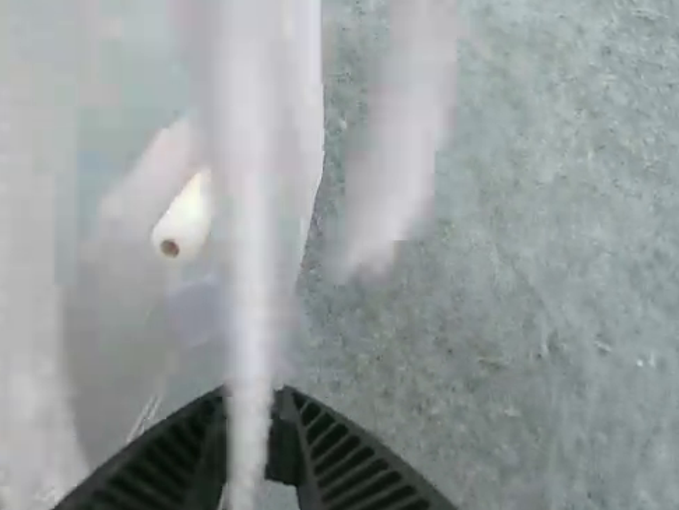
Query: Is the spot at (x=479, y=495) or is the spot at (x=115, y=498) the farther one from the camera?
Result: The spot at (x=479, y=495).
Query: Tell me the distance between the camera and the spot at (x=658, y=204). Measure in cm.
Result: 32.3 cm.
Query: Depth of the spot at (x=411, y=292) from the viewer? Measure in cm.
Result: 29.8 cm.
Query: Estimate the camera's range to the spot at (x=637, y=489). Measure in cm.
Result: 29.9 cm.
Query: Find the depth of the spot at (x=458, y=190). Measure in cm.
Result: 31.0 cm.
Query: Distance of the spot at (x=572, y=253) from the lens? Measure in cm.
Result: 31.1 cm.
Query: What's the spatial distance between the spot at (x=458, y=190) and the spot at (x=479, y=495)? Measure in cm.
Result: 14.1 cm.
